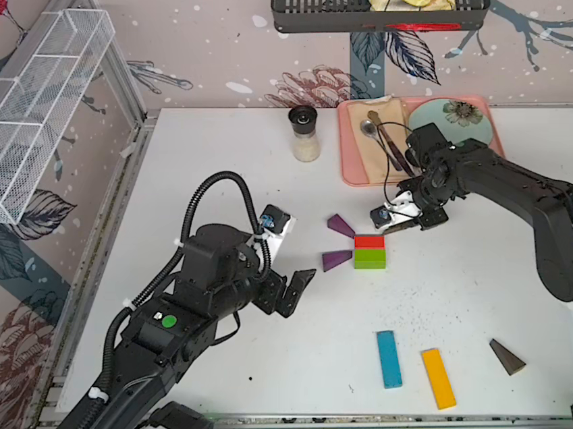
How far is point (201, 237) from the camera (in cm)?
59.2
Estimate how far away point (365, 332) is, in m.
0.876
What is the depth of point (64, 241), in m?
0.965
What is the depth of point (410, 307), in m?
0.907
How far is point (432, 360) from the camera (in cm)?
84.8
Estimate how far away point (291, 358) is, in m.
0.855
